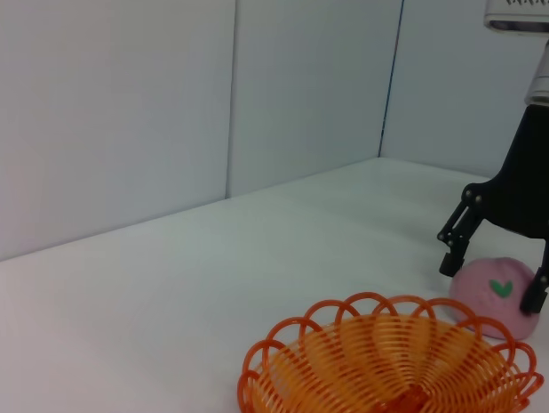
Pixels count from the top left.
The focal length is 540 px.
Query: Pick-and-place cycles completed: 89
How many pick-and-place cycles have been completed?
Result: 89 cycles
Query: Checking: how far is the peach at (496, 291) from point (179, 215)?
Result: 0.321m
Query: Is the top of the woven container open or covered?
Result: Open
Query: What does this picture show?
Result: A robot gripper is at a round pink object with a green leaf-like mark, beside an orange woven basket on a white surface.
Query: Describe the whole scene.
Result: An orange woven basket with a looped rim sits at the bottom of the view on a white surface. To its right, a black two-fingered gripper is positioned around a round pink object with a green leaf-like mark. Plain pale panels stand behind them.
